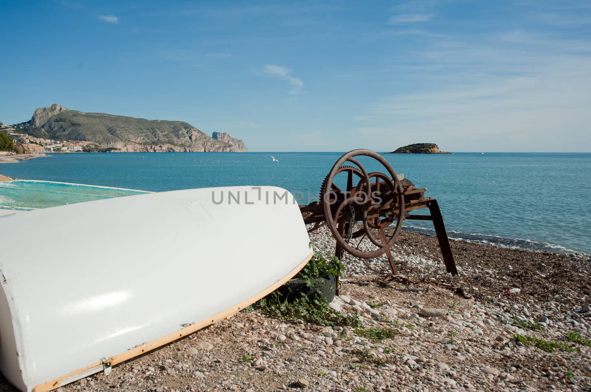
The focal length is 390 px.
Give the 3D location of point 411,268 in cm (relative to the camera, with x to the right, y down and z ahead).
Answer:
(279, 173, 941)

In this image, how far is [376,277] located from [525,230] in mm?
12497

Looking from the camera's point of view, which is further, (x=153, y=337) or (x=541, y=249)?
(x=541, y=249)

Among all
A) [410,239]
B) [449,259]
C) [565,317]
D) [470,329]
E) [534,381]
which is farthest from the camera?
[410,239]

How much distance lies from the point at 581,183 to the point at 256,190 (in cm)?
5192

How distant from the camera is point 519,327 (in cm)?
584

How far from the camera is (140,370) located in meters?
3.37

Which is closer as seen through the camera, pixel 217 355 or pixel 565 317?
pixel 217 355

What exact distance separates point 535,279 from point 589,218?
14636 mm

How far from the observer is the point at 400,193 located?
636cm

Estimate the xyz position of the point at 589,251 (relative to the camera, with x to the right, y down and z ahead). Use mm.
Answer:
(9898, 1864, 13188)

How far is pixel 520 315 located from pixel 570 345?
1.20 metres

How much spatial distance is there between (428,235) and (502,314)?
8.28m

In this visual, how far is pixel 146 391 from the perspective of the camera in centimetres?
304

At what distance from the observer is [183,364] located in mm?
3525

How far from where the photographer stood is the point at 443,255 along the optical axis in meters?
7.88

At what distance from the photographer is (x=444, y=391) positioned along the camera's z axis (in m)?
3.48

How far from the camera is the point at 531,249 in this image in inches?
523

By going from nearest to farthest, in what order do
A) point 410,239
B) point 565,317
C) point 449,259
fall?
point 565,317, point 449,259, point 410,239

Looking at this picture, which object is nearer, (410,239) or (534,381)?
(534,381)

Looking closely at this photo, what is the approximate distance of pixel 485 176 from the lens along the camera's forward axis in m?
55.8

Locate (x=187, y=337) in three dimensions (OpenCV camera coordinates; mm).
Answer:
(-1122, 1469, 4070)

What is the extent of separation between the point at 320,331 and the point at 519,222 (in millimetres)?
17822
